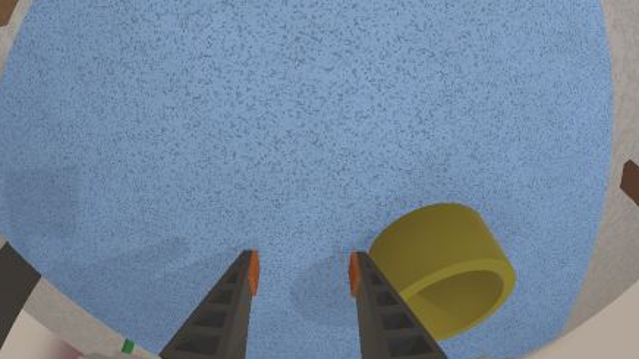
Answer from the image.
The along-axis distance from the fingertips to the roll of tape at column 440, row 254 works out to 0.009 m.
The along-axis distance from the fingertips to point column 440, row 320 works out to 0.014 m.
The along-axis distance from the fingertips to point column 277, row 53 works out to 0.045 m.
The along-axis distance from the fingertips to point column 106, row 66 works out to 0.045 m.
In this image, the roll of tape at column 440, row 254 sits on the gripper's right.
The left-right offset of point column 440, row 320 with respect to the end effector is 0.100 m to the right.
